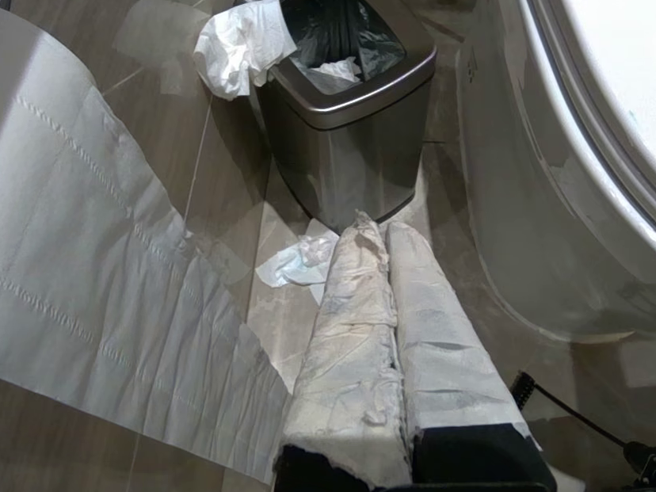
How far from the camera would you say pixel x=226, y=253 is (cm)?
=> Pixel x=226, y=253 sits about 64.4 cm away.
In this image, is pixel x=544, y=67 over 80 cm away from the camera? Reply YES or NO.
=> NO.
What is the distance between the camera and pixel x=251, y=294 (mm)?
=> I'd estimate 755 mm.
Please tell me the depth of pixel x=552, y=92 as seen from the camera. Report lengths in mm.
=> It's about 374 mm away.
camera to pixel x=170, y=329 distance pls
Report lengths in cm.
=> It's roughly 24.7 cm from the lens.
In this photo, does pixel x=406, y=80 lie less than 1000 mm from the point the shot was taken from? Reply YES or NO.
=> YES.
